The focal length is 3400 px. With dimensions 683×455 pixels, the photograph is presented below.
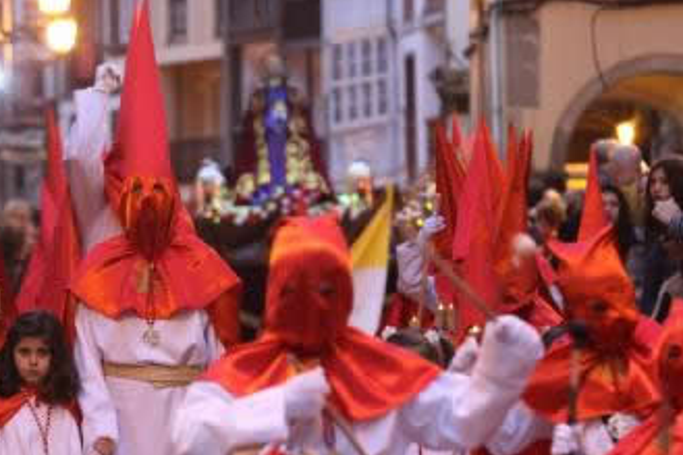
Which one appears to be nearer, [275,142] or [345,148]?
[275,142]

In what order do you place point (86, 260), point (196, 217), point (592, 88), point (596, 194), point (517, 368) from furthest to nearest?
point (592, 88)
point (196, 217)
point (86, 260)
point (596, 194)
point (517, 368)

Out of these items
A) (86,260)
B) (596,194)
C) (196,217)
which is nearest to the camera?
(596,194)

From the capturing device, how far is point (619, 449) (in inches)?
359

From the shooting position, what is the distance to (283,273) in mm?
8666

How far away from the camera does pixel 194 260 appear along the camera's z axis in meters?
14.5

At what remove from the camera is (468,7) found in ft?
182

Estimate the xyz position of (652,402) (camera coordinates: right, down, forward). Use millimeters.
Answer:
(898, 504, 9854)

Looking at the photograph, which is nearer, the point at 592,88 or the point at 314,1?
the point at 592,88

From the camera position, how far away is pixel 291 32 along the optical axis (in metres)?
75.7

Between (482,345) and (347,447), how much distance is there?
641mm

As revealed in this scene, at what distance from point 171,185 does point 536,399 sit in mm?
4958

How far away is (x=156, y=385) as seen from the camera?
47.5 ft

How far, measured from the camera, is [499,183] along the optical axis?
1491cm

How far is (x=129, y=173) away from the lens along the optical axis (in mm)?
14688

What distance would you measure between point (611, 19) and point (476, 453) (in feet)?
87.3

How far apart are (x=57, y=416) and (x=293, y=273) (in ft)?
19.0

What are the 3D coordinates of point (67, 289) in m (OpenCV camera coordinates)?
(-1.17, 0.27, 14.53)

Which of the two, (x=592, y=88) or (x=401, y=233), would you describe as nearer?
(x=401, y=233)

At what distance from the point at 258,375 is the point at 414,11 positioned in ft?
189

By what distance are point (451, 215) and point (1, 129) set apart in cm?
5484

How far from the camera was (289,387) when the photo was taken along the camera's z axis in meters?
8.51

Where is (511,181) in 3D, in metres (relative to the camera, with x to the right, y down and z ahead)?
(0.74, -0.20, 14.79)
